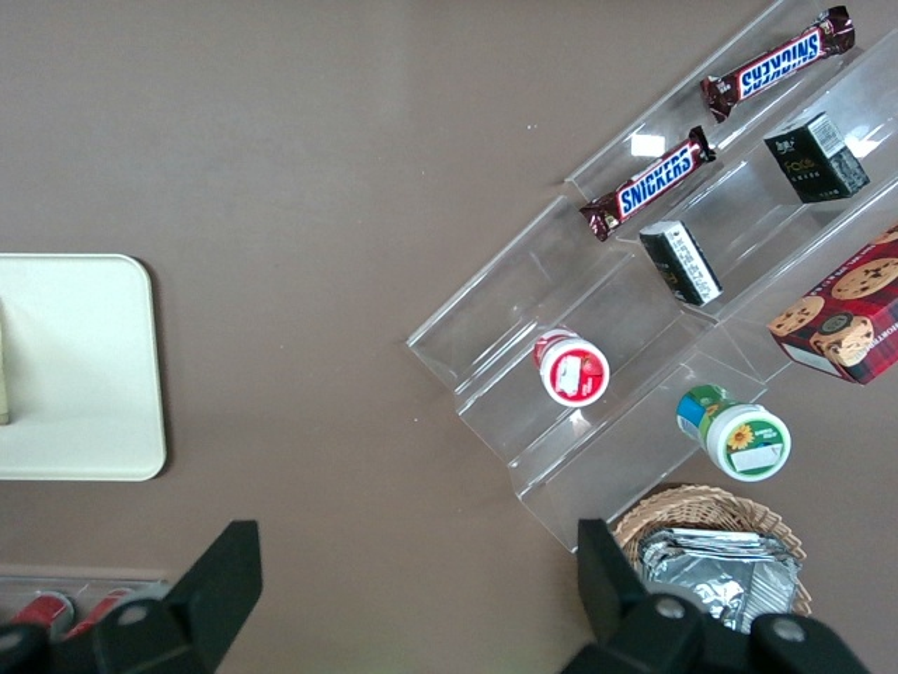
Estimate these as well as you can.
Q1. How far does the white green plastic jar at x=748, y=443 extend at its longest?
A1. approx. 8.4cm

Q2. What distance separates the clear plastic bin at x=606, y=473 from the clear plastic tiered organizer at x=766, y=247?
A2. approx. 29.2cm

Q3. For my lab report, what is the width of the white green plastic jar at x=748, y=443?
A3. approx. 4.6cm

